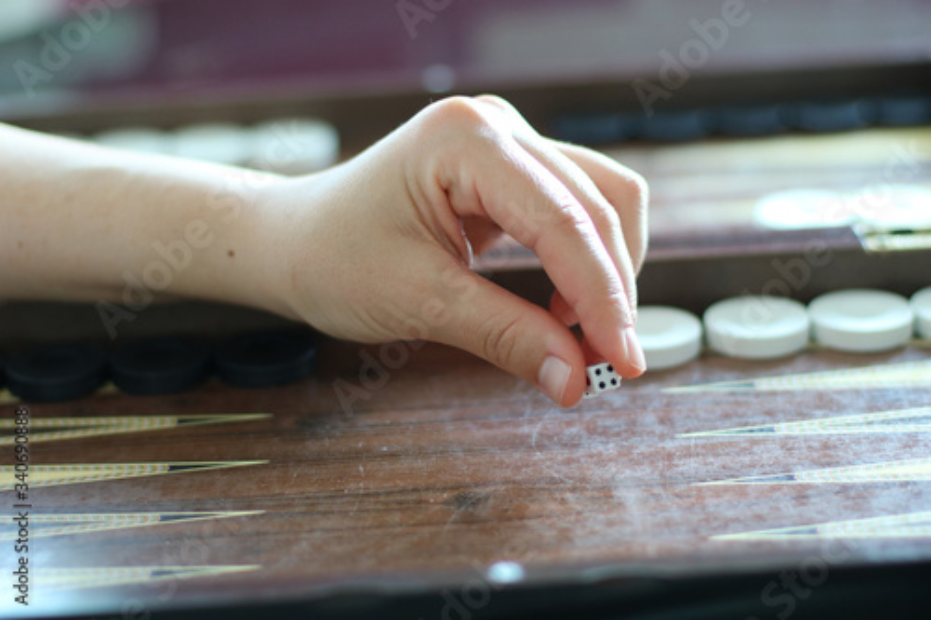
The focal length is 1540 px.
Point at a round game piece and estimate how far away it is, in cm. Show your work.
Position in the image: (756, 326)
Edge pixels: (704, 326), (809, 328)
Apparent size = √((809 - 704)² + (328 - 326)²) = 105 px
True size ≈ 3.0 cm
Depth = focal length × true size / apparent size = 1540 × 3.0 / 105 = 44.0 cm
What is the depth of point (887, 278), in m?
0.463
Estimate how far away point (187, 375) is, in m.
0.439
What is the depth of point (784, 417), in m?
0.405
